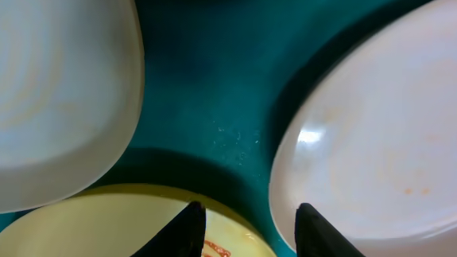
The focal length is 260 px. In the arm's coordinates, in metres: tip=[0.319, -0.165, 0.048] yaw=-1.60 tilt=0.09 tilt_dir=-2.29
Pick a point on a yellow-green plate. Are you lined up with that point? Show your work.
Yellow-green plate: at (99, 230)
Spot straight below the gripper: (242, 137)
Gap right in the image ≈ -0.091 m
Gap up in the image ≈ -0.063 m
Image right, in the arm's axes = (cos(yaw), sin(yaw)) = (cos(-1.60), sin(-1.60)) = (-0.029, -1.000)
Image up, in the arm's axes = (-sin(yaw), cos(yaw)) = (1.000, -0.029)
Move = gap right × image right + gap up × image up = -0.091 × (-0.029, -1.000) + (-0.063) × (1.000, -0.029) = (-0.060, 0.093) m
Target = tip + move = (0.319, -0.165) + (-0.060, 0.093) = (0.259, -0.072) m
Distance to move = √((-0.060)² + 0.093²) = 0.111 m
Lined up (within 0.02 m)? 0.111 ≥ 0.02, so no
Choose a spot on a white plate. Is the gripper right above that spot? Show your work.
White plate: at (400, 139)
Spot straight below the gripper: (242, 137)
Gap right in the image ≈ 0.088 m
Gap up in the image ≈ -0.002 m
Image right, in the arm's axes = (cos(yaw), sin(yaw)) = (cos(-1.60), sin(-1.60)) = (-0.029, -1.000)
Image up, in the arm's axes = (-sin(yaw), cos(yaw)) = (1.000, -0.029)
Move = gap right × image right + gap up × image up = 0.088 × (-0.029, -1.000) + (-0.002) × (1.000, -0.029) = (-0.005, -0.088) m
Target = tip + move = (0.319, -0.165) + (-0.005, -0.088) = (0.314, -0.253) m
Distance to move = √((-0.005)² + (-0.088)²) = 0.088 m
Lined up (within 0.02 m)? 0.088 ≥ 0.02, so no
